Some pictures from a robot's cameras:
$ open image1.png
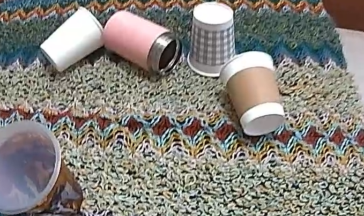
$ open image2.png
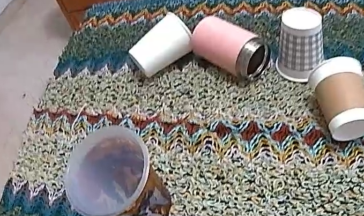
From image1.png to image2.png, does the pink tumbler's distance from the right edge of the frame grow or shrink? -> shrink
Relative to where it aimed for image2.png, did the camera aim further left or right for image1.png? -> right
